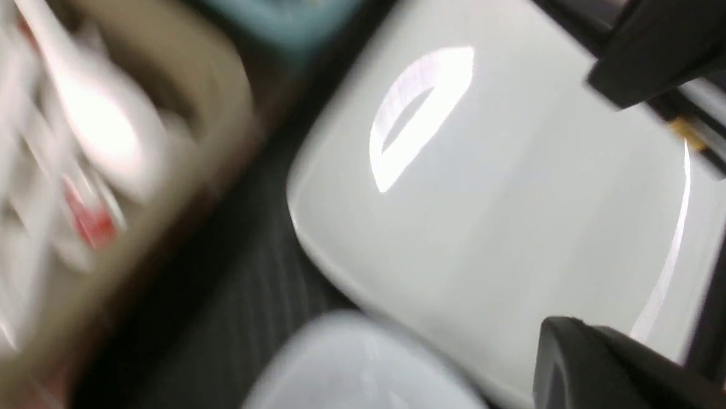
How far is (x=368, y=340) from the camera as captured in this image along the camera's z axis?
32.6 cm

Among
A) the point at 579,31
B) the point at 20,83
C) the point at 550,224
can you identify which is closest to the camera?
the point at 579,31

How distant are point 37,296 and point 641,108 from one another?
15.62 inches

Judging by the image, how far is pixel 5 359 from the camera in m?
0.237

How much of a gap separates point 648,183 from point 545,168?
7.2 cm

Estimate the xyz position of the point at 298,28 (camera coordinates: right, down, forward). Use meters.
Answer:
(-0.036, -0.097, 0.316)

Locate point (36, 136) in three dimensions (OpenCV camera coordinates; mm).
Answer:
(-161, -34, 284)

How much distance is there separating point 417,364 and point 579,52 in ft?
0.864

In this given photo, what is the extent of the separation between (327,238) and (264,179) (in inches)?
2.25

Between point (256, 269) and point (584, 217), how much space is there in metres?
0.215

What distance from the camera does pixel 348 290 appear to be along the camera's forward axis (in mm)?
339

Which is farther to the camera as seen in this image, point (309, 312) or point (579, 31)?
point (309, 312)

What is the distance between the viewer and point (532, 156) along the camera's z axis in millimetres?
386

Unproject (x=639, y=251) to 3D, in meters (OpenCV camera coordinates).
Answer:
(0.179, 0.031, 0.365)

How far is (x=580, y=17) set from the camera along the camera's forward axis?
22.8 cm

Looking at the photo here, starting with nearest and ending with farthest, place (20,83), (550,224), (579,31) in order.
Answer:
(579,31), (20,83), (550,224)

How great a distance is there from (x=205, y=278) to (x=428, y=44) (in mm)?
224

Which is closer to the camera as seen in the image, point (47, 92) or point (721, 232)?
point (47, 92)

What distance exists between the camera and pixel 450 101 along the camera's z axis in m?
0.397

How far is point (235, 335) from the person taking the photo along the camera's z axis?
327 mm

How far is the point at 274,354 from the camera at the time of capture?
32.4 cm

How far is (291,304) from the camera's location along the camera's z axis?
33.6 cm
